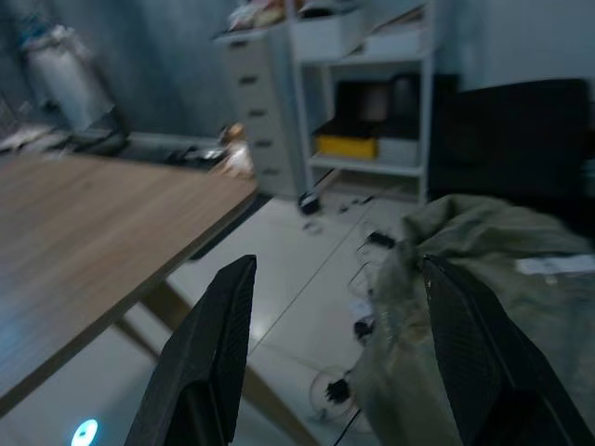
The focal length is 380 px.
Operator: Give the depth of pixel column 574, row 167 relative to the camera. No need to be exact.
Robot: 100cm
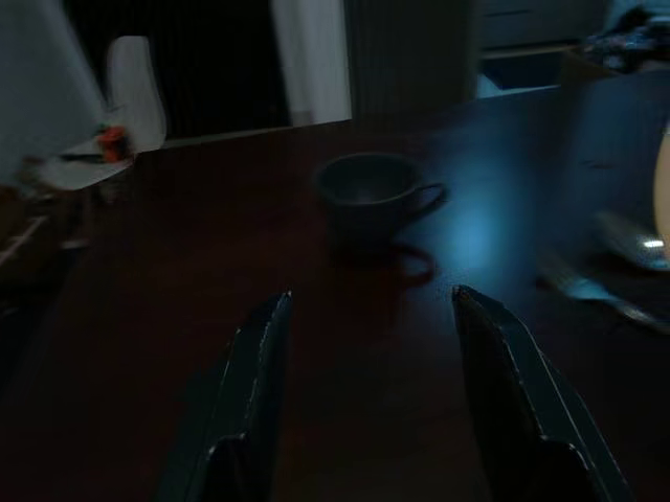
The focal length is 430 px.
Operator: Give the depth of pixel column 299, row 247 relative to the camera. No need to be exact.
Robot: 40cm
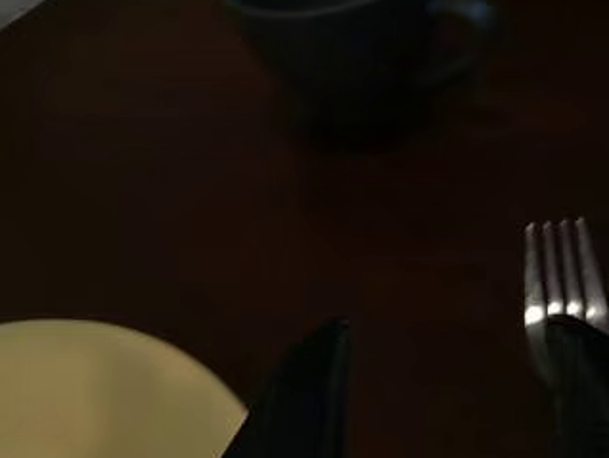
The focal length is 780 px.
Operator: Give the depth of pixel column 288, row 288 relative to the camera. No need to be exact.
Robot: 25cm
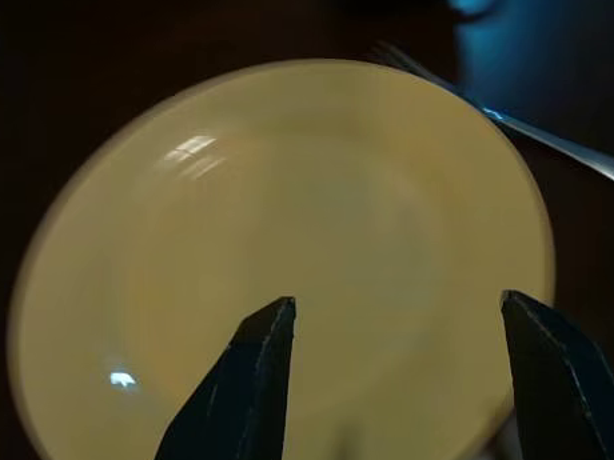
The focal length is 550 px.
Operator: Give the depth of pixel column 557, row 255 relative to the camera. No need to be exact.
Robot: 20cm
